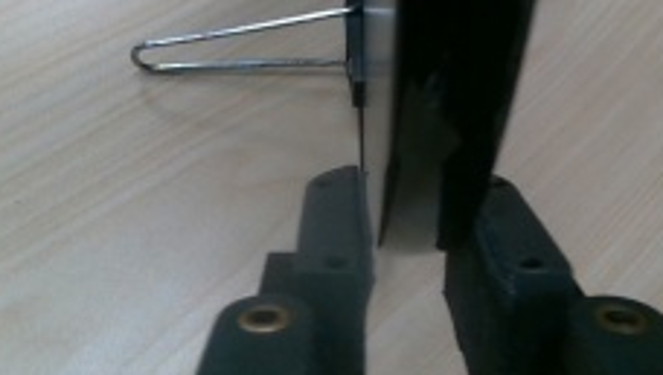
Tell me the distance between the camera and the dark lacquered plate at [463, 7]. 0.06 meters
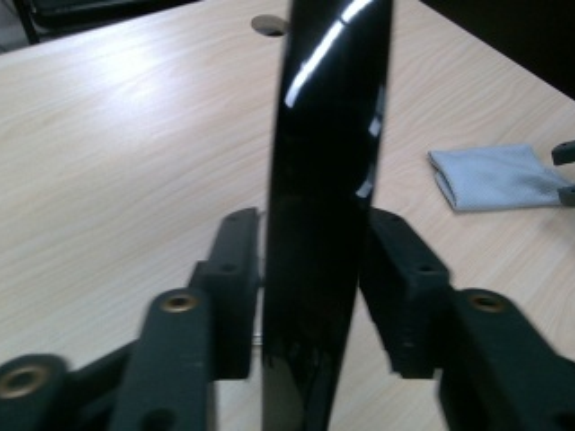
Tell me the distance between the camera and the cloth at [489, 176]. 0.37 meters
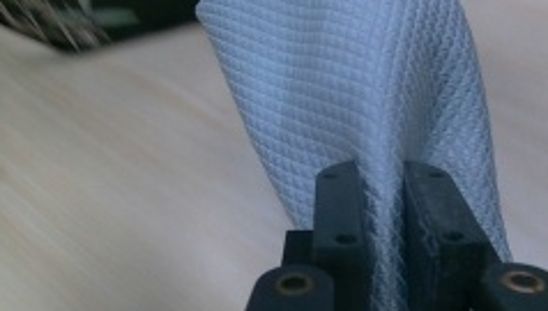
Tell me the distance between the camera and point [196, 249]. 0.21 meters
